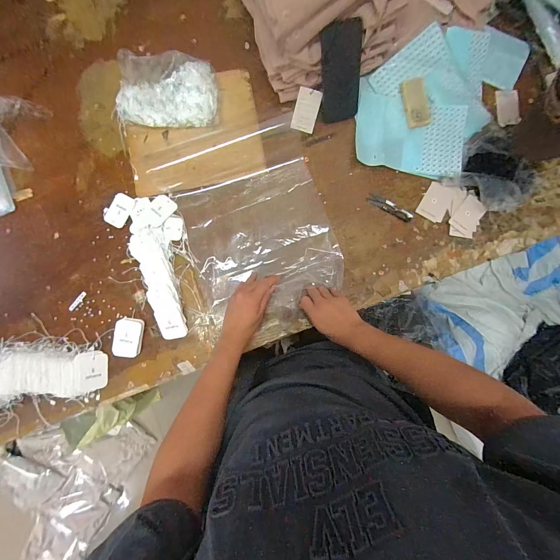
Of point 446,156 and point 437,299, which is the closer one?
point 446,156

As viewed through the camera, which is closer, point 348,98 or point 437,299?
point 348,98

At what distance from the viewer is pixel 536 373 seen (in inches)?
34.02

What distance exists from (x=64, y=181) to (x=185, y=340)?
1.415 feet

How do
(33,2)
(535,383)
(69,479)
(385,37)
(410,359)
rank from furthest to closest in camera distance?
(69,479)
(535,383)
(33,2)
(385,37)
(410,359)

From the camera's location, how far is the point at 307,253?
0.57 metres

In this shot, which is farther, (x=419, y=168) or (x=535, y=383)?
(x=535, y=383)

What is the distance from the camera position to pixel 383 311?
93.7 centimetres

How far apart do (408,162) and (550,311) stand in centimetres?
87.8

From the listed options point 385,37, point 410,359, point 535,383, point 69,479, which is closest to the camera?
point 410,359

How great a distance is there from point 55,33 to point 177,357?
0.75 m

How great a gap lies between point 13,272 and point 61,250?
0.11m

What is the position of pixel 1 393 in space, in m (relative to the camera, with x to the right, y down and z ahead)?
(-0.526, 0.215, 0.510)

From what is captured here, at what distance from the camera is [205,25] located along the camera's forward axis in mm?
597

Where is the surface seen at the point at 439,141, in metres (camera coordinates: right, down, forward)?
(0.340, -0.295, 0.574)

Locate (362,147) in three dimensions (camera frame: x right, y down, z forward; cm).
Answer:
(17.4, -28.1, 57.0)

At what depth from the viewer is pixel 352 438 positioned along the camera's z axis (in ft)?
0.84

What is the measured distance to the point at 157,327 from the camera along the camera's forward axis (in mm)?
564

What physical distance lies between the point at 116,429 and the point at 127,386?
2.716ft

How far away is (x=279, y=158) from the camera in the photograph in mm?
586

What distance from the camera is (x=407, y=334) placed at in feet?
2.88

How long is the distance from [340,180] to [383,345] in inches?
14.25

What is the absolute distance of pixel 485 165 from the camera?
1.780 feet
